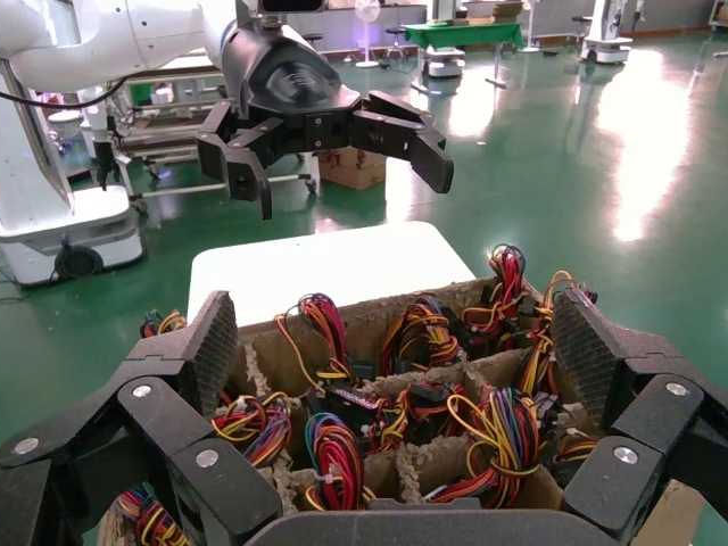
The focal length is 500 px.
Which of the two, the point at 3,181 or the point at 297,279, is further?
the point at 3,181

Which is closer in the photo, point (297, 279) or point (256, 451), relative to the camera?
point (256, 451)

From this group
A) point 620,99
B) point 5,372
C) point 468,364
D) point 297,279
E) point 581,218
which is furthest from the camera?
point 620,99

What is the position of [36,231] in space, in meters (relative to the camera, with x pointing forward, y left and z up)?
(2.185, 1.459, 0.185)

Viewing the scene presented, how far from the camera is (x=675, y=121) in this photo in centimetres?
398.4

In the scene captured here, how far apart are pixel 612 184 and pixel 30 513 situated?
3.401 metres

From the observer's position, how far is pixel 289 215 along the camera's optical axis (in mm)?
2922

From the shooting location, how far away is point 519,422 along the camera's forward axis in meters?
0.332

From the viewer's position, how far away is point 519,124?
4122 millimetres

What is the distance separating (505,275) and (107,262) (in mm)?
2388

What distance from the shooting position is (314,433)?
334mm

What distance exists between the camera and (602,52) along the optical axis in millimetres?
5689

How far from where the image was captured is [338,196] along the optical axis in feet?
10.247

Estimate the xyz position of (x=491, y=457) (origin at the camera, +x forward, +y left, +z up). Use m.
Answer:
(0.366, -0.095, -0.137)

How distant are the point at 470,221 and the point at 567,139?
1.537m

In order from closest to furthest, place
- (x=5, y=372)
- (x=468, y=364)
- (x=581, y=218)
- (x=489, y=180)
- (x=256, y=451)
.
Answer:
(x=256, y=451), (x=468, y=364), (x=5, y=372), (x=581, y=218), (x=489, y=180)

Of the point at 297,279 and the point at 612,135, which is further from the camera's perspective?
the point at 612,135

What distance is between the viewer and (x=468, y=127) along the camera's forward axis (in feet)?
13.576

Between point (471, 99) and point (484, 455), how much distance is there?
16.109 ft

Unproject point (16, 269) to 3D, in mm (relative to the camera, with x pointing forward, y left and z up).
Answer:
(2230, 1586, 18)

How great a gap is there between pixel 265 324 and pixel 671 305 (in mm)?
2066

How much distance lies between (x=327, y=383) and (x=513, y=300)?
0.658 feet

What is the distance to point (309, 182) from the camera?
128.89 inches
